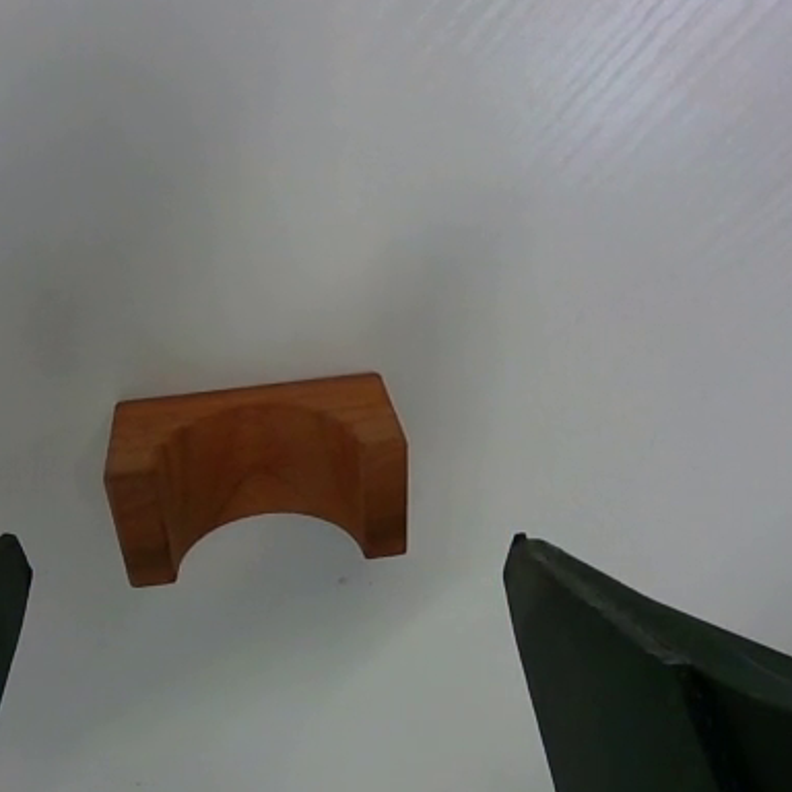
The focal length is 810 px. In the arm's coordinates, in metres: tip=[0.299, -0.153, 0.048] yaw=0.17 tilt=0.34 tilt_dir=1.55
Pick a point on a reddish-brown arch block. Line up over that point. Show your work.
Reddish-brown arch block: pixel (312, 446)
Where the gripper would land: (256, 459)
Gap right in the picture: about 0.012 m
Gap up in the picture: about 0.005 m
Picture right, in the arm's axes = (cos(yaw), sin(yaw)) = (cos(0.17), sin(0.17)) = (0.986, 0.169)
Picture up, in the arm's axes = (-sin(yaw), cos(yaw)) = (-0.169, 0.986)
Move = gap right * picture right + gap up * picture up = 0.012 * (0.986, 0.169) + 0.005 * (-0.169, 0.986) = (0.011, 0.007) m
Target = tip + move = (0.299, -0.153) + (0.011, 0.007) = (0.310, -0.146) m
Distance to move = sqrt(0.011^2 + 0.007^2) = 0.013 m
Already lined up (within 0.02 m)? 0.013 < 0.02, so yes
